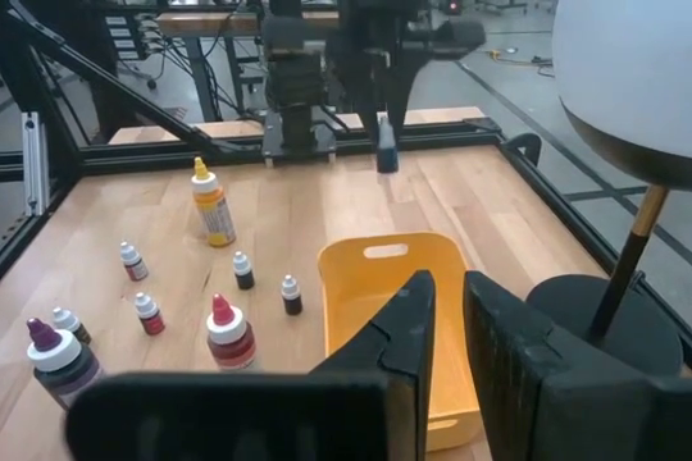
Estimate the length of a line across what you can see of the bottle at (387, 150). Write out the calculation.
Real span ≈ 4.9 cm
Edges: (387, 115), (387, 173)
Apparent span = 173 - 115 = 58 px
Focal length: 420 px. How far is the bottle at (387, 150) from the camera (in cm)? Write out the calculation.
Distance = focal length · real span / apparent span = 420 · 4.9 / 58 = 35.5 cm
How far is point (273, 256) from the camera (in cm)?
52.6
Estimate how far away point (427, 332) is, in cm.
7.4
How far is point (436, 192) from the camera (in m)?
0.661
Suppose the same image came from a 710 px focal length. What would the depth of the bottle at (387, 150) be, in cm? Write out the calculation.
Distance = focal length · real span / apparent span = 710 · 4.9 / 58 = 60.0 cm
